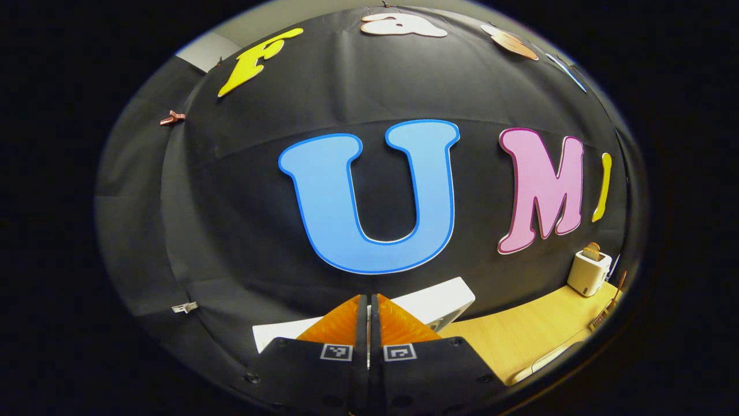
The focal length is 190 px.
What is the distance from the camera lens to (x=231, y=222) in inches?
14.77

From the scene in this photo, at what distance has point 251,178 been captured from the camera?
338mm

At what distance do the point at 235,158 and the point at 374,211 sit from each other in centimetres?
34.9

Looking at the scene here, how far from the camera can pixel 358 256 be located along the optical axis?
0.35 m

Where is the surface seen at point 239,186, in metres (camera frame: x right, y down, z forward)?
(-0.293, -0.068, 0.347)

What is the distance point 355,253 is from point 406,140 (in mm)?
250

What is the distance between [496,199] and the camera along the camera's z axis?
0.956 ft

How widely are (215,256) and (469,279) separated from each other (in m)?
0.68

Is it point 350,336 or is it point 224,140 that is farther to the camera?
point 224,140

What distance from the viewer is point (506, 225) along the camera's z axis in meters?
0.30

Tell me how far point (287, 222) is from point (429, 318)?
32.4cm

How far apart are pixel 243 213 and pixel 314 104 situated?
313 millimetres

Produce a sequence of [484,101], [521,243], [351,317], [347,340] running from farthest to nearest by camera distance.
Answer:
[521,243] → [484,101] → [351,317] → [347,340]

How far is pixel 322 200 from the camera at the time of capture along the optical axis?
328 millimetres

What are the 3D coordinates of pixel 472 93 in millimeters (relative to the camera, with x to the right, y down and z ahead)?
(202, -262, 243)

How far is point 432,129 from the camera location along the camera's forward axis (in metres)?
0.27

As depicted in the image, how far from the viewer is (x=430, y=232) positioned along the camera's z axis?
0.32 metres

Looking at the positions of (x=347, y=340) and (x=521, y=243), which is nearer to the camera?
(x=347, y=340)

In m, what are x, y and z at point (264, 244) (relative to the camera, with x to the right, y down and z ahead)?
(-0.242, 0.085, 0.377)

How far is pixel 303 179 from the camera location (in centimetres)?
32.2

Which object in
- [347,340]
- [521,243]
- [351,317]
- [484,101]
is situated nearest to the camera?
[347,340]

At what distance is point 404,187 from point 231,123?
45.3cm

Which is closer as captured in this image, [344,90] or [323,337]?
[323,337]
